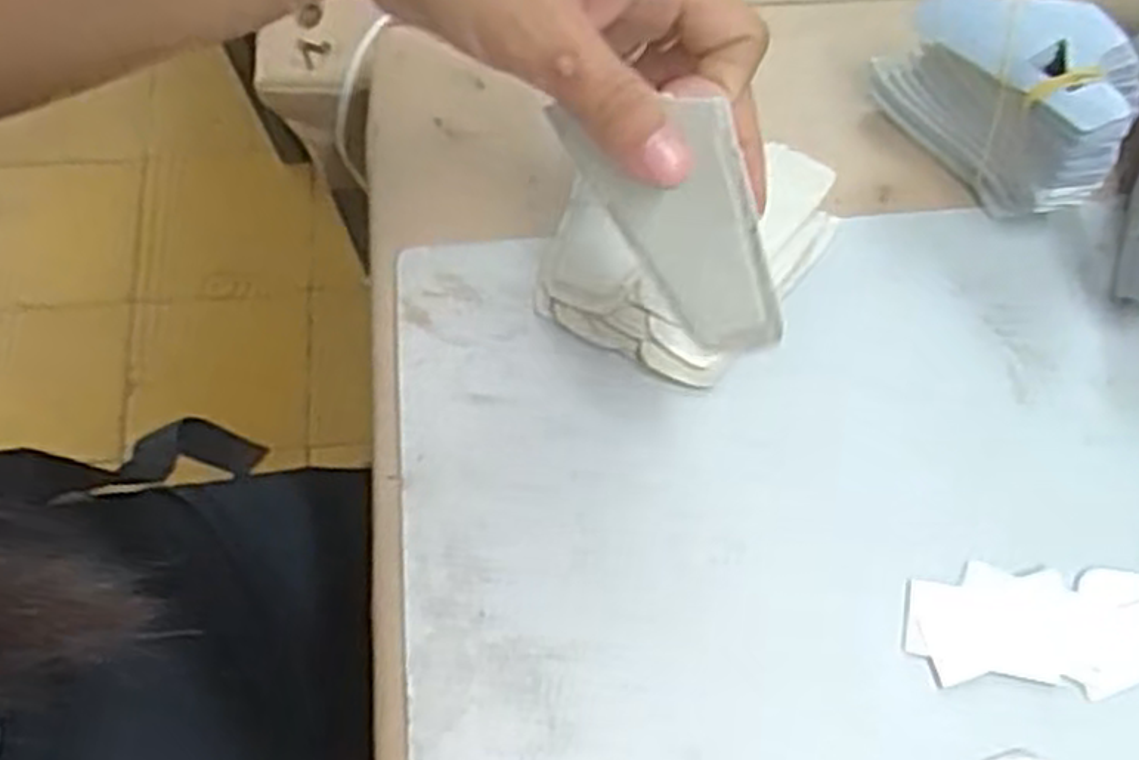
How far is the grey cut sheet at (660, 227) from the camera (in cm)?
31.9
